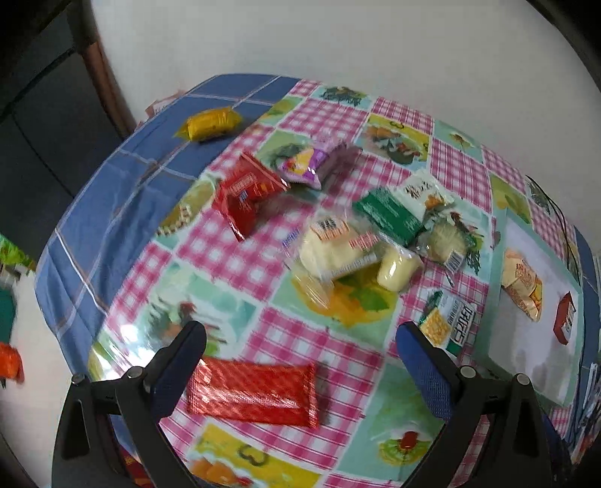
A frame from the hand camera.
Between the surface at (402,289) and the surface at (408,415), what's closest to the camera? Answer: Should be the surface at (408,415).
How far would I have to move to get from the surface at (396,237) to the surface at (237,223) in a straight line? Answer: Close to 16.6cm.
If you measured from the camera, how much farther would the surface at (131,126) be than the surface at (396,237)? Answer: My estimate is 72.1cm.
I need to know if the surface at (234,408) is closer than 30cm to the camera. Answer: yes
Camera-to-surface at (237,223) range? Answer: 23.5cm.
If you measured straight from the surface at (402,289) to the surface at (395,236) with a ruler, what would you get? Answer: Estimated: 5.5cm.
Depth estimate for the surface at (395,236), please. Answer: Around 22.1cm.
